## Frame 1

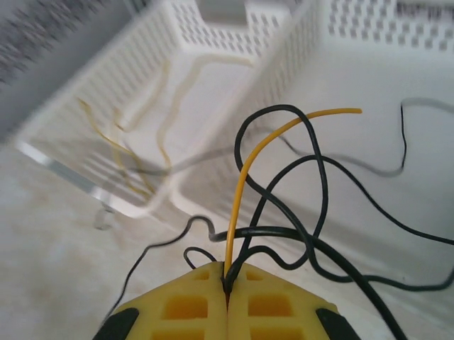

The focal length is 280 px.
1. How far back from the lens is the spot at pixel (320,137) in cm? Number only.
32.3
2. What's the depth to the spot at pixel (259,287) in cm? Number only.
7.3
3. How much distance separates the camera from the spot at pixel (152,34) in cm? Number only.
41.0
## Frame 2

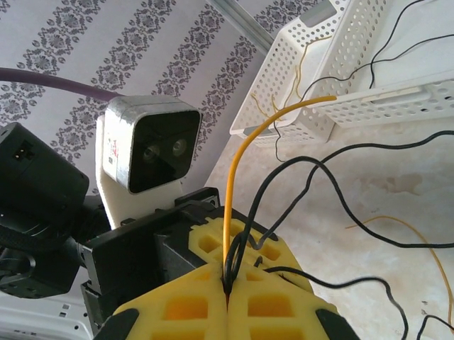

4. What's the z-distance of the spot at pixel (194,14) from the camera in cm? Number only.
77.3
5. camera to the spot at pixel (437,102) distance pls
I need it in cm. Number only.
29.6
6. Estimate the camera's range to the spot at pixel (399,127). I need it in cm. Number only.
36.3
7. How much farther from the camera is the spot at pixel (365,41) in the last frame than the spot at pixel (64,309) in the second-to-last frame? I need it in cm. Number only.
17.4
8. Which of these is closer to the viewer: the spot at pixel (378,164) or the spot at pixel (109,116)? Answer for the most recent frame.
spot at pixel (109,116)
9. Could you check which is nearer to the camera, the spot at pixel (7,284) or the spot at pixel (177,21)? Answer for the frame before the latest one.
spot at pixel (7,284)
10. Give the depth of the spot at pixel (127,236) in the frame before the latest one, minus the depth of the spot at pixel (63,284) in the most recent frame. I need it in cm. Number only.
10.4
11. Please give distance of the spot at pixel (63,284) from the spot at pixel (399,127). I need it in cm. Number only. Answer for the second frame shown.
40.9
